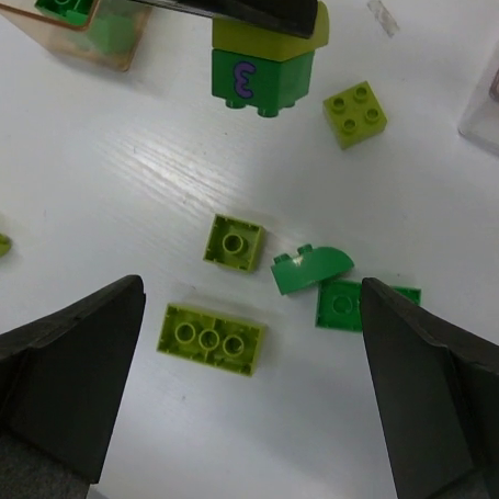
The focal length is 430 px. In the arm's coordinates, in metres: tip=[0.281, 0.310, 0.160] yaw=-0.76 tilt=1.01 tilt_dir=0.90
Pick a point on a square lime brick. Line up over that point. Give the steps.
Square lime brick: pixel (236, 240)
Going straight down, the gripper lands at: (283, 289)
Error right in the picture ≈ -0.032 m
Error up in the picture ≈ 0.031 m
Picture right, in the arm's axes = (cos(yaw), sin(yaw)) = (cos(-0.76), sin(-0.76)) = (0.725, -0.689)
Picture up, in the arm's axes = (-sin(yaw), cos(yaw)) = (0.689, 0.725)
Move = error right · picture right + error up · picture up = -0.032 · (0.725, -0.689) + 0.031 · (0.689, 0.725) = (-0.002, 0.045) m
New position = tip + move = (0.281, 0.310) + (-0.002, 0.045) = (0.279, 0.355) m
Distance to move = √((-0.002)² + 0.045²) = 0.045 m
Lined up before moving (within 0.02 m)? 0.045 ≥ 0.02, so no
